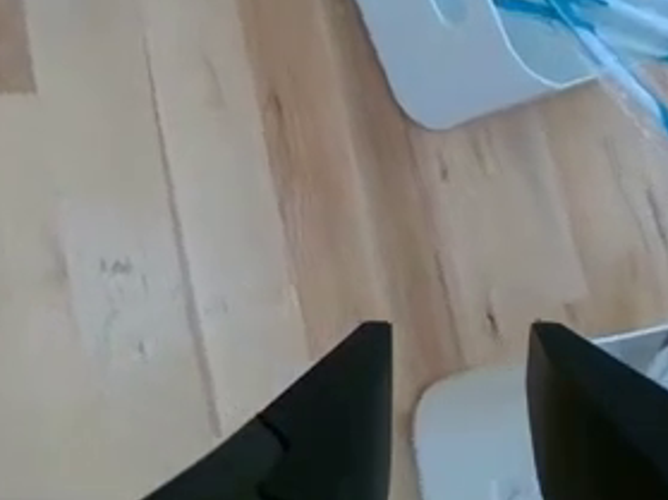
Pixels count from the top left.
estimated depth of point <578, 405>:
8.3 centimetres
more distant of point <475, 242> / point <185, 139>:
point <475, 242>
point <51, 82> compared to point <420, 486>, nearer:
point <51, 82>
point <197, 58> z-depth:
32.0 centimetres
